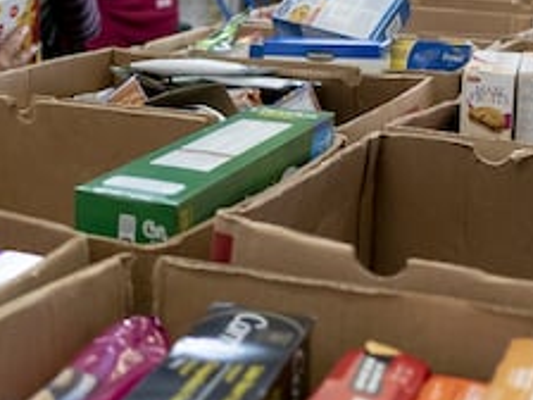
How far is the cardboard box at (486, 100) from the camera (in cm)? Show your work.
Opposite edges: (494, 50), (485, 138)
Actual size ≈ 11.7 cm
Apparent size = sqrt((494 - 485)^2 + (138 - 50)^2) = 88 px
Focal length ≈ 1110 px
Depth = focal length * actual size / apparent size = 1110 * 11.7 / 88 = 147.6 cm
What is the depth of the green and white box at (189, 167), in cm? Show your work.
Opposite edges: (76, 229), (331, 113)
Actual size ≈ 26.6 cm
Apparent size = sqrt((331 - 76)^2 + (229 - 113)^2) = 280 px
Depth = focal length * actual size / apparent size = 1110 * 26.6 / 280 = 105.5 cm
